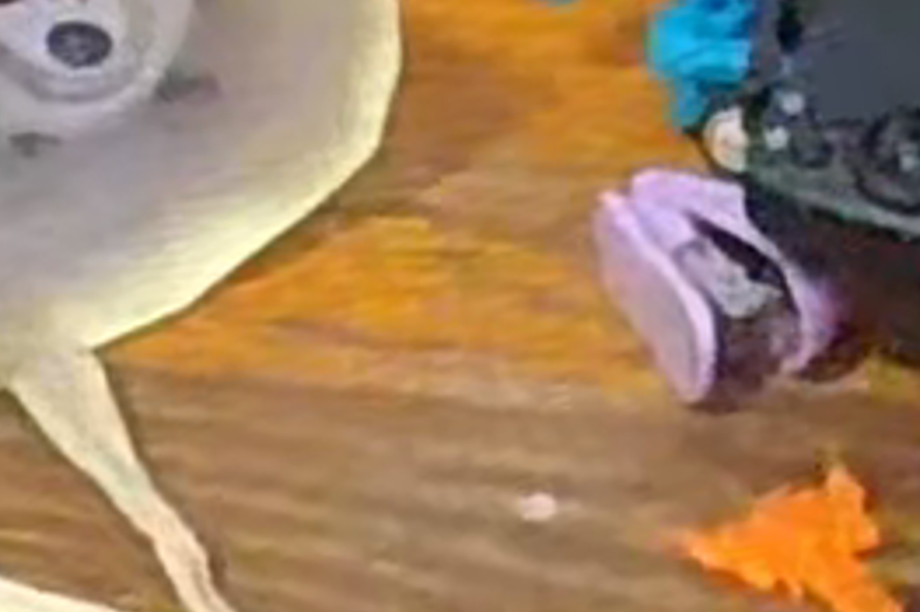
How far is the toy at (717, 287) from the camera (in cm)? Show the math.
Opposite edges: (643, 170), (777, 381)
Physical size ~ 5.8 cm
Size in pixels = sqrt((777 - 643)**2 + (381 - 170)**2) = 250 px
Focal length ~ 2540 px
Depth = focal length * physical size / size in pixels = 2540 * 5.8 / 250 = 58.9 cm
